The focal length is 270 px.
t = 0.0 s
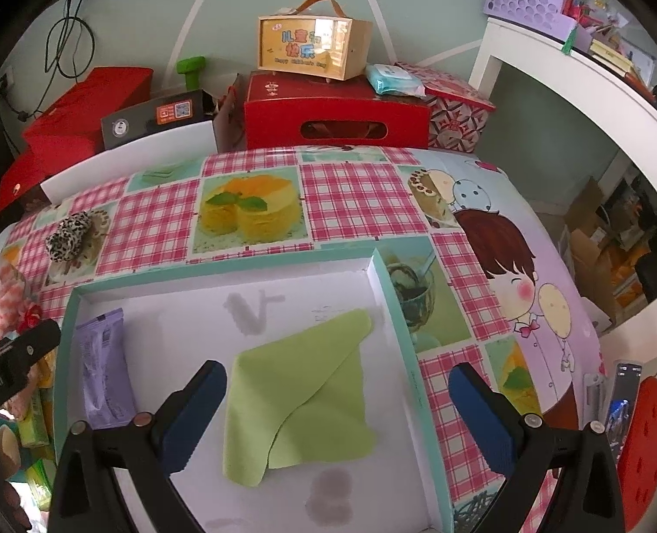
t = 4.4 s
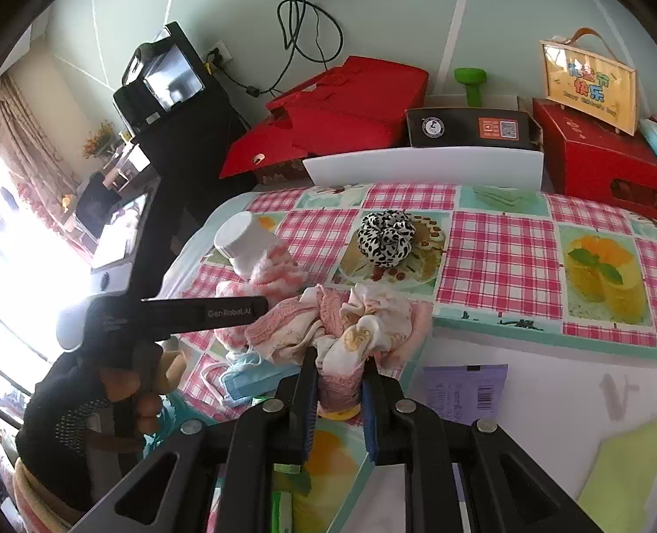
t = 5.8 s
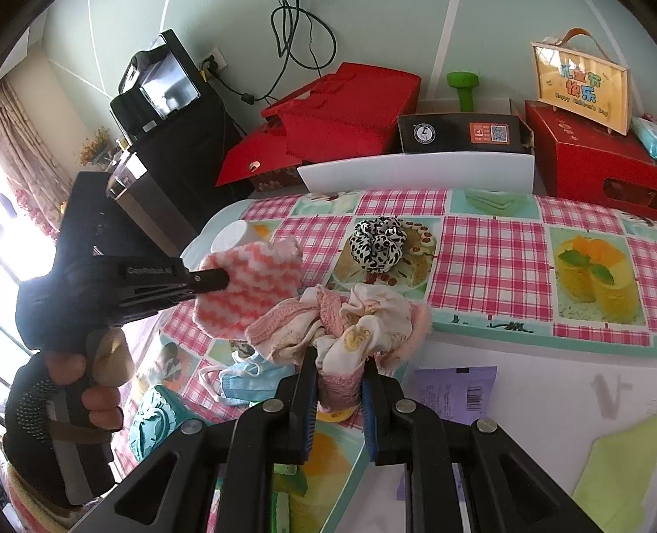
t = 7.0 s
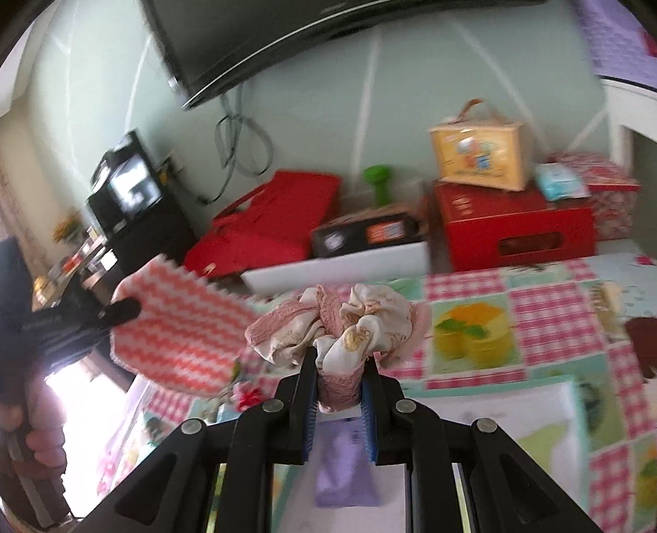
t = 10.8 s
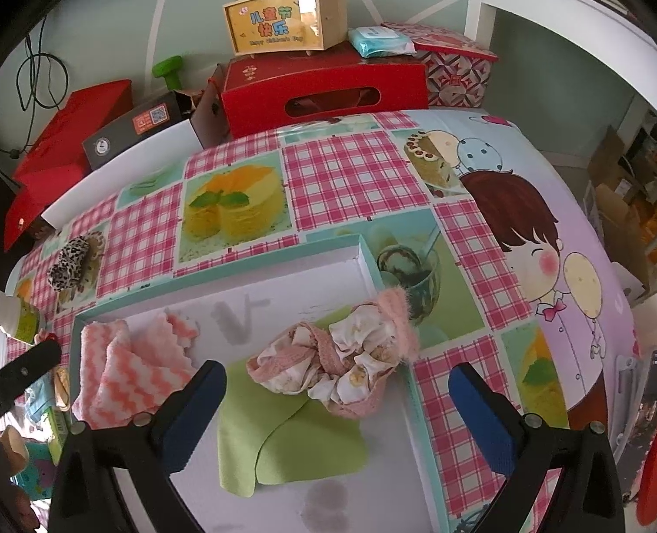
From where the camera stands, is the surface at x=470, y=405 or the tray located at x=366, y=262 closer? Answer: The surface at x=470, y=405
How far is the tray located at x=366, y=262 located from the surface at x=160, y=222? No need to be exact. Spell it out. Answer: Nine inches
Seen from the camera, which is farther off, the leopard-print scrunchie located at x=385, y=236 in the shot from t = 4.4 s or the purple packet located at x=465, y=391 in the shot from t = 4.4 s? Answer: The leopard-print scrunchie
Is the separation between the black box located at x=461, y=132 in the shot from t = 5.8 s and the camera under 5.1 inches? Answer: No
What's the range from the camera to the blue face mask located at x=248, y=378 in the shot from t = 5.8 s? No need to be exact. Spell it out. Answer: Nine inches
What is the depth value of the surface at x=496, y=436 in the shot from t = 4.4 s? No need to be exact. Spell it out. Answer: Two inches
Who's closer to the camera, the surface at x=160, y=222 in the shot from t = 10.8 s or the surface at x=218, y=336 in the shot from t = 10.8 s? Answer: The surface at x=218, y=336 in the shot from t = 10.8 s
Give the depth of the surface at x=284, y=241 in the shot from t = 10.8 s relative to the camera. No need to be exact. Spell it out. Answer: Nine inches
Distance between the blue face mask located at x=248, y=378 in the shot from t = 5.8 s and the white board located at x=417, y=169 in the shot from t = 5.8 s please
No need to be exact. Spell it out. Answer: Fourteen inches
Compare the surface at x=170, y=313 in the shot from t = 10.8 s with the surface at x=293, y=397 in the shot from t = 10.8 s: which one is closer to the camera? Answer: The surface at x=293, y=397 in the shot from t = 10.8 s
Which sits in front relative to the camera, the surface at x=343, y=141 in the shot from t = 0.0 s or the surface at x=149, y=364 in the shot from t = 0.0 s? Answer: The surface at x=149, y=364 in the shot from t = 0.0 s
